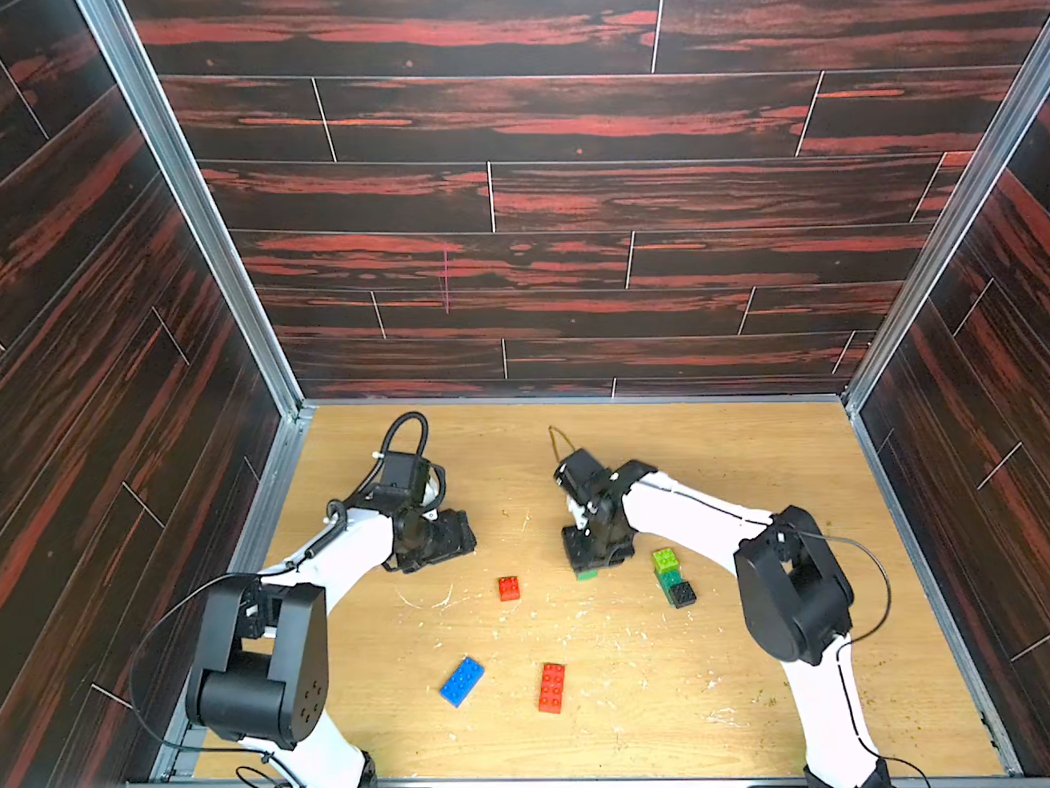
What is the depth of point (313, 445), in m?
1.171
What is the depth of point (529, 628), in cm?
92.0
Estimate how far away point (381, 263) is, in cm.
98.9
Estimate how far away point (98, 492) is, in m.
0.735
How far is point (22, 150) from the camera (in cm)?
63.8
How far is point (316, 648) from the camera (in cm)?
48.7
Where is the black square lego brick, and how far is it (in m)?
(682, 594), 0.916 m
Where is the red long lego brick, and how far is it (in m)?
(551, 699), 0.834 m
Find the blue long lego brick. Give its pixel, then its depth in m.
(466, 675), 0.852 m
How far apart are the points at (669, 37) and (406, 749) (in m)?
1.002
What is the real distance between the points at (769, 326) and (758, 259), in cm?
15.0
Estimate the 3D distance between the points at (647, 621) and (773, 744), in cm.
23.6
